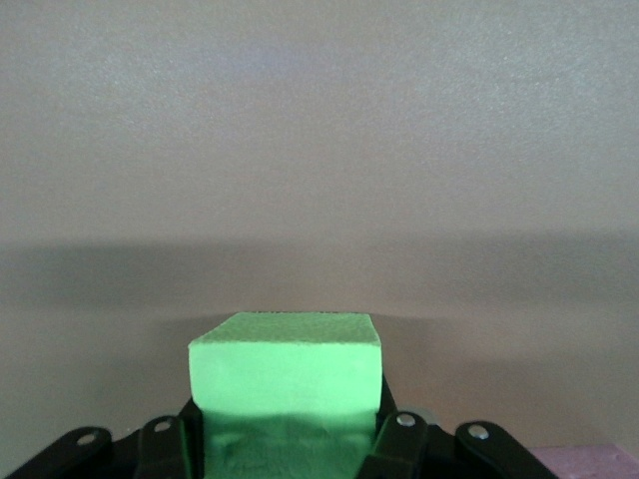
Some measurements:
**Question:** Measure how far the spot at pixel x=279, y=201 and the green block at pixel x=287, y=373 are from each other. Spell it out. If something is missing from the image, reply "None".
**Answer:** eight centimetres

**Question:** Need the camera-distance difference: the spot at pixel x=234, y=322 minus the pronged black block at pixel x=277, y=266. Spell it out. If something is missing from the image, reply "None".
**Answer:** None

